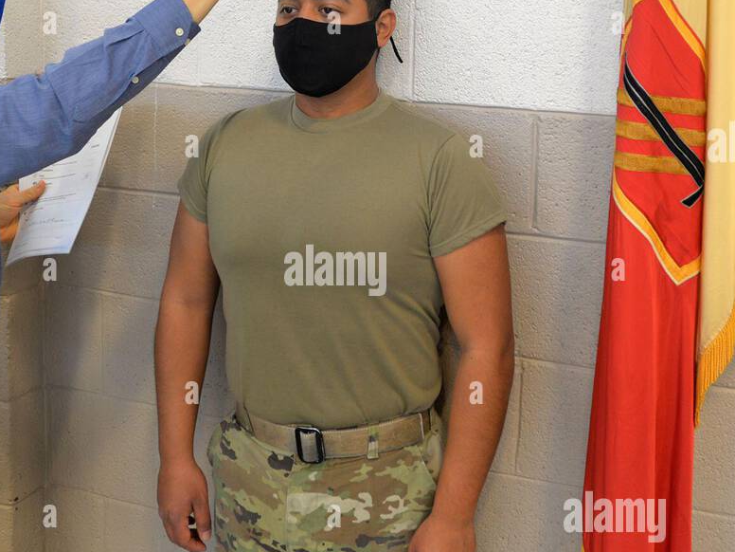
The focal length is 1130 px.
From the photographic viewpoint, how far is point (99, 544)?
8.18 feet

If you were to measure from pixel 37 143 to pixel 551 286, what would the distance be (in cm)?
93

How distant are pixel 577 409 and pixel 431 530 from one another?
0.36m

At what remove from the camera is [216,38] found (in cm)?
223

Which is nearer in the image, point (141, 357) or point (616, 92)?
point (616, 92)

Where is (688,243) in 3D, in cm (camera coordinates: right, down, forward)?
(50, -5, 179)

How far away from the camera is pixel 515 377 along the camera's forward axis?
209cm

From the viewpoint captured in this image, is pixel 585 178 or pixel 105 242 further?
pixel 105 242

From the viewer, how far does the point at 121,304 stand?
238cm

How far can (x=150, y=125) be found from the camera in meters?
2.31

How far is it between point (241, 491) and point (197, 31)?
0.80m

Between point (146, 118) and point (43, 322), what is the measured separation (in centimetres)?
53

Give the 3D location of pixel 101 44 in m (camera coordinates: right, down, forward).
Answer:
(-0.40, -0.35, 1.71)

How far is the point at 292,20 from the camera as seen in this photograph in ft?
6.26

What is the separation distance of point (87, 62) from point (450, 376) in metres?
0.87

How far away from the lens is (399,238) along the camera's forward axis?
1871 mm

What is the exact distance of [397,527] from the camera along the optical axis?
1.94 m

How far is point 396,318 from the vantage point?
1.92 metres

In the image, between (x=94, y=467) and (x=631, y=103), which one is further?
(x=94, y=467)

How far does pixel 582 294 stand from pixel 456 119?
15.3 inches

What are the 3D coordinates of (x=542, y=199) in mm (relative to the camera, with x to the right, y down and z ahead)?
(311, -136, 2027)
